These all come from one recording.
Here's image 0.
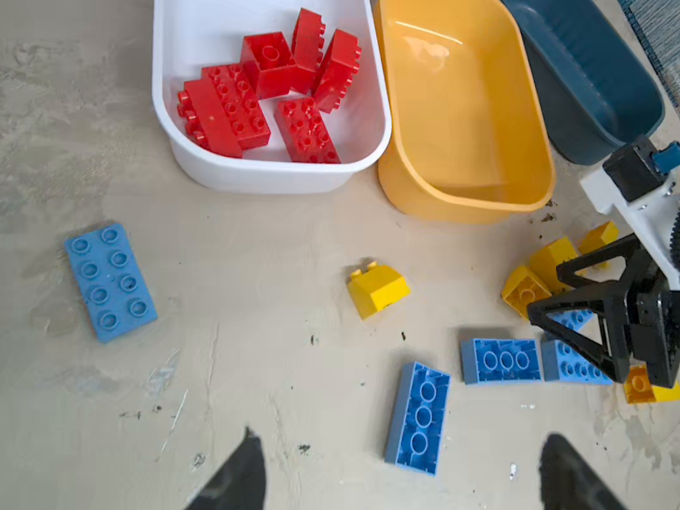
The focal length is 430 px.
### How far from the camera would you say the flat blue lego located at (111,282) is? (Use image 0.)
~10.5 inches.

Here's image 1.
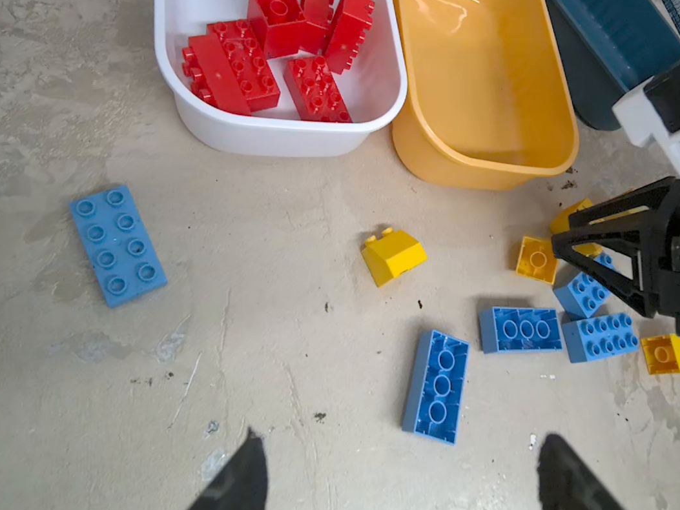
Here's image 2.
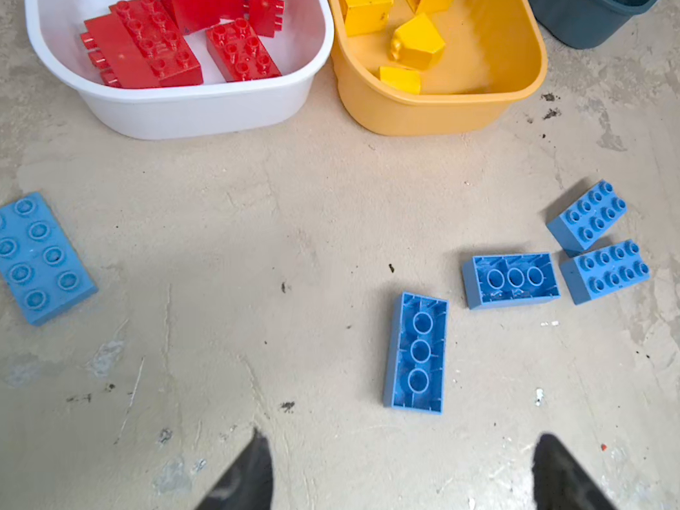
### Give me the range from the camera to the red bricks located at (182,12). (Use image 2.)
~11.7 inches.

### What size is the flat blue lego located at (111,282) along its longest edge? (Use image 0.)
~2.5 inches.

